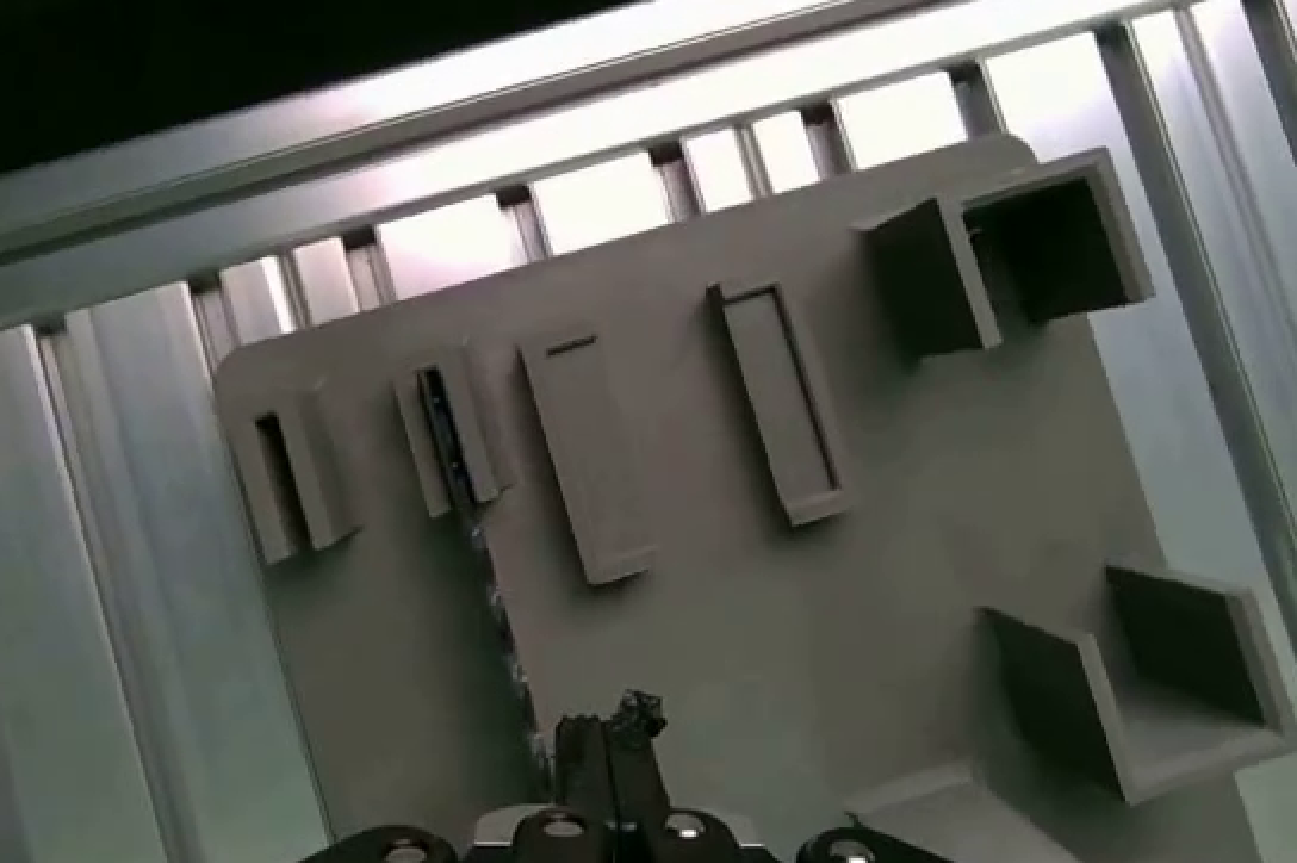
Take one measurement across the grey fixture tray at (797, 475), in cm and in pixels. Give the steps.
Physical size: about 20.8 cm
Edges: (311, 750), (1149, 514)
Apparent size = sqrt((1149 - 311)^2 + (750 - 514)^2) = 871 px
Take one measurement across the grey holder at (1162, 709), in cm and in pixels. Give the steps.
Physical size: about 5.4 cm
Edges: (1016, 722), (1266, 634)
Apparent size = sqrt((1266 - 1016)^2 + (722 - 634)^2) = 265 px
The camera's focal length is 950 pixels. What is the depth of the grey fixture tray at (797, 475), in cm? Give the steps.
Depth = focal length * physical size / apparent size = 950 * 20.8 / 871 = 22.7 cm
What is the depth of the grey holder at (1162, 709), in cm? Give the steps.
Depth = focal length * physical size / apparent size = 950 * 5.4 / 265 = 19.4 cm
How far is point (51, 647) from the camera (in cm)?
22.5
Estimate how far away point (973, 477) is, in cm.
22.5
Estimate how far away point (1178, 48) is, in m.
0.240
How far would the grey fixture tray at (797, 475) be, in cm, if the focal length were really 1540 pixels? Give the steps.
Depth = focal length * physical size / apparent size = 1540 * 20.8 / 871 = 36.8 cm
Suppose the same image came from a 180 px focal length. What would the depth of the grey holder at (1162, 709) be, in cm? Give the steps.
Depth = focal length * physical size / apparent size = 180 * 5.4 / 265 = 3.7 cm
